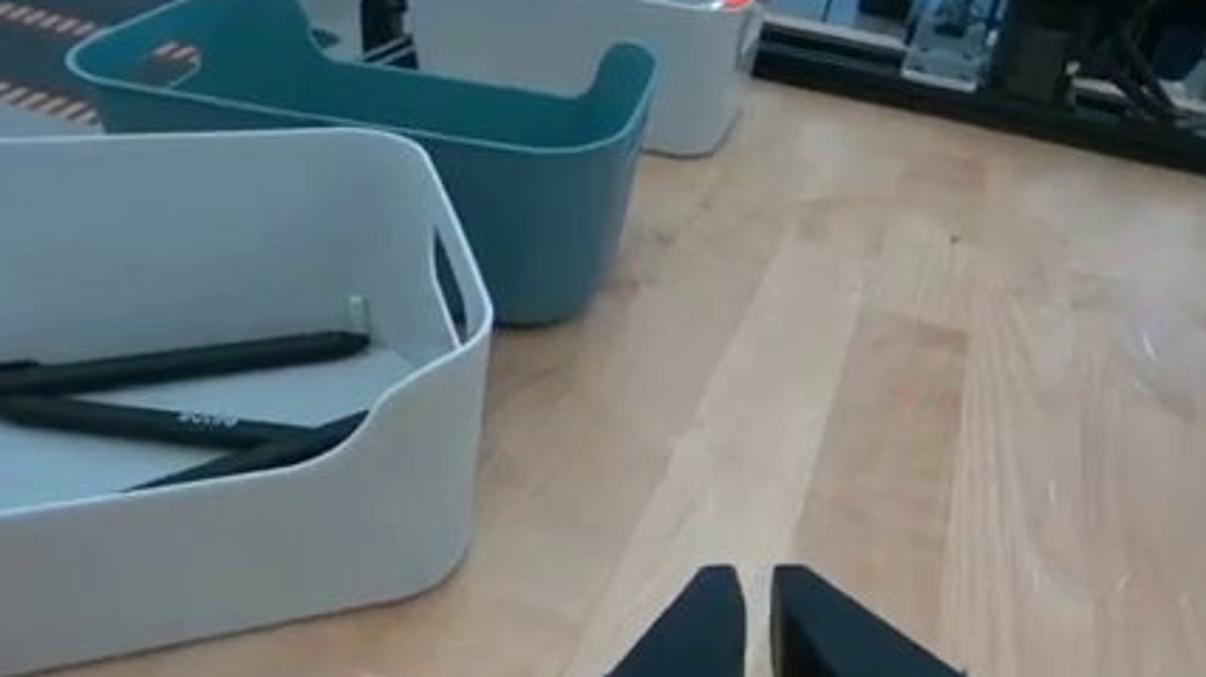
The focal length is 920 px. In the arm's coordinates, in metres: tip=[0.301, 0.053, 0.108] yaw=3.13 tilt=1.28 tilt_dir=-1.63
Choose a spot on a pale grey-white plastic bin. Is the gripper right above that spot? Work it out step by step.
Pale grey-white plastic bin: at (100, 548)
Where the gripper would land: below the image
Offset right in the image ≈ -0.126 m
Offset up in the image ≈ 0.068 m
Image right, in the arm's axes = (cos(yaw), sin(yaw)) = (cos(3.13), sin(3.13)) = (-1.000, 0.012)
Image up, in the arm's axes = (-sin(yaw), cos(yaw)) = (-0.012, -1.000)
Move = offset right * image right + offset up * image up = -0.126 * (-1.000, 0.012) + 0.068 * (-0.012, -1.000) = (0.125, -0.070) m
Goal = tip + move = (0.301, 0.053) + (0.125, -0.070) = (0.426, -0.017) m
Distance to move = sqrt(0.125^2 + (-0.070)^2) = 0.143 m
Lined up (within 0.02 m)? 0.143 >= 0.02, so no
